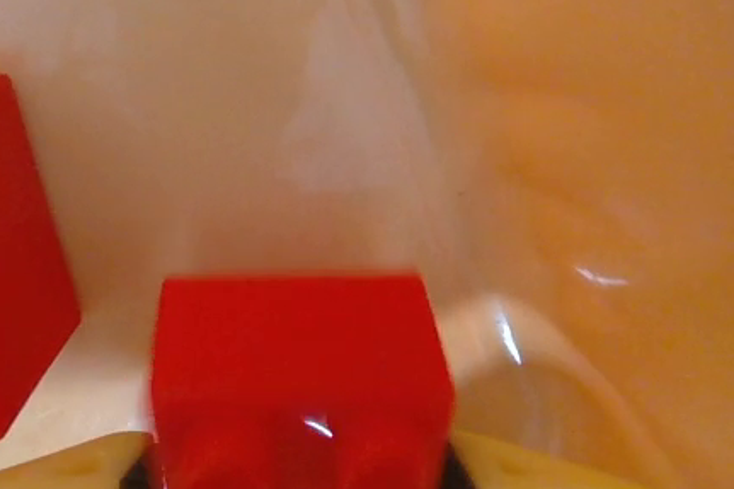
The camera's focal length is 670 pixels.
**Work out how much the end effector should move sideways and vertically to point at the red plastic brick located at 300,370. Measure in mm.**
left 0 millimetres; up 21 millimetres

